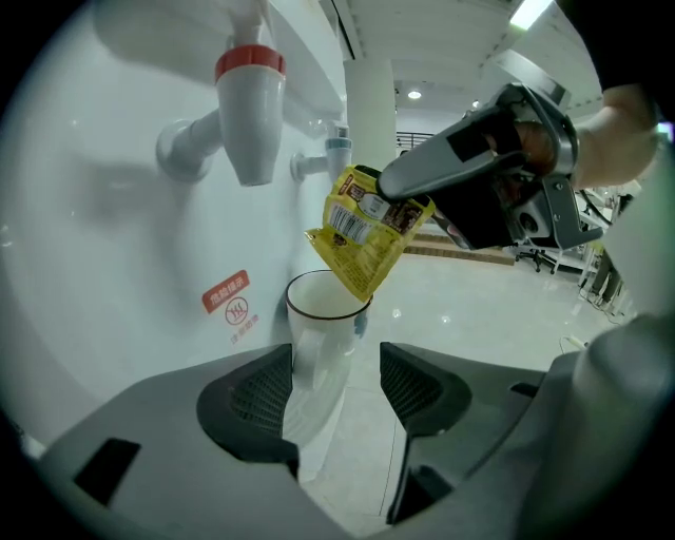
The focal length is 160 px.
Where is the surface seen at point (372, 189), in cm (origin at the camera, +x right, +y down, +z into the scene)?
(2.6, -6.1, 11.2)

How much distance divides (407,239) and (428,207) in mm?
29

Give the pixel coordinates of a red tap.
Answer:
(250,99)

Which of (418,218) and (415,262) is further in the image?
(415,262)

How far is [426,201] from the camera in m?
0.103

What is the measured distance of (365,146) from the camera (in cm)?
103.6

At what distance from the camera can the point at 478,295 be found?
110.0 centimetres

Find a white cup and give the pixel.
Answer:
(320, 323)

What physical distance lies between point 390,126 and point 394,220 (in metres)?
1.370

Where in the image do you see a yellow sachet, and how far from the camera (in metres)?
(363, 237), 0.126 metres

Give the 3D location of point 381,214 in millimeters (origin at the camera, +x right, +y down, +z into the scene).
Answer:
(33, -42, 114)

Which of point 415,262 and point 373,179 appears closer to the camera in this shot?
point 373,179

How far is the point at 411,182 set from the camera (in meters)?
0.089

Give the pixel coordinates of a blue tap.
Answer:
(335, 147)

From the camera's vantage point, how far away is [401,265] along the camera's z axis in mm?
1674

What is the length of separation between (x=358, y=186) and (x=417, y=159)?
0.048 metres

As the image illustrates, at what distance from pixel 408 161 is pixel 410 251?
2.135 metres

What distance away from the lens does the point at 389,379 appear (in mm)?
79

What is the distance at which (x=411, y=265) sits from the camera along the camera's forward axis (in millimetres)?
1677

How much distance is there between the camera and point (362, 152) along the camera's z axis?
1064 millimetres
